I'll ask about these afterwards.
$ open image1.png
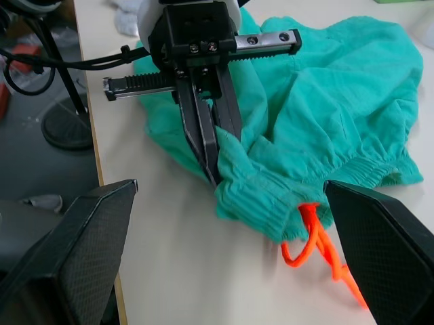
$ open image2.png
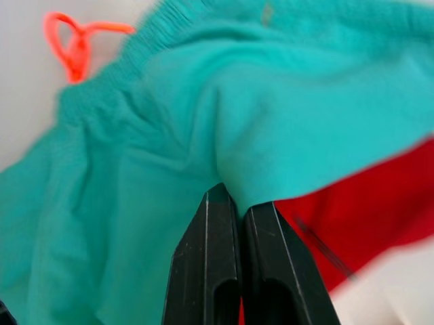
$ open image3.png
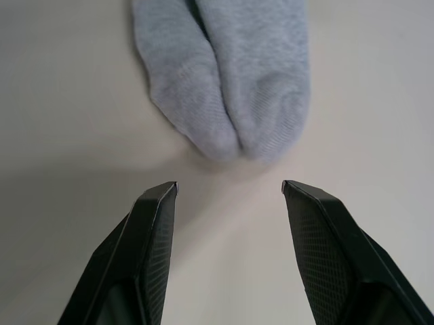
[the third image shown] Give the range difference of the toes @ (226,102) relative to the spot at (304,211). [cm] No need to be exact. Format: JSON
{"value_cm": 3}
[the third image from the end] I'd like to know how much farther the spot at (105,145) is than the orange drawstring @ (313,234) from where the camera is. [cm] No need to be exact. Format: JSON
{"value_cm": 9}
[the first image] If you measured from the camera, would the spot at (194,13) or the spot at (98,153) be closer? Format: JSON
{"value": "spot at (194,13)"}
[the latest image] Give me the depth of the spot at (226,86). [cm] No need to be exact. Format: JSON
{"value_cm": 11}
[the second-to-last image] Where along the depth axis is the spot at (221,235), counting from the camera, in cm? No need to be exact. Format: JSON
{"value_cm": 6}
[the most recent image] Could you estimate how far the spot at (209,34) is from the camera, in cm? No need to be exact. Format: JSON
{"value_cm": 11}
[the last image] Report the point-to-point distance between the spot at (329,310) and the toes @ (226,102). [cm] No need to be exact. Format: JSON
{"value_cm": 8}
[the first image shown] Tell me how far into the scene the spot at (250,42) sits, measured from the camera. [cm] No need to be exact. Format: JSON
{"value_cm": 16}
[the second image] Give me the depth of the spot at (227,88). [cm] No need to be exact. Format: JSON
{"value_cm": 10}
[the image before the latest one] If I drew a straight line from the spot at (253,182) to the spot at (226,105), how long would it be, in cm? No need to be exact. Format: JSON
{"value_cm": 3}
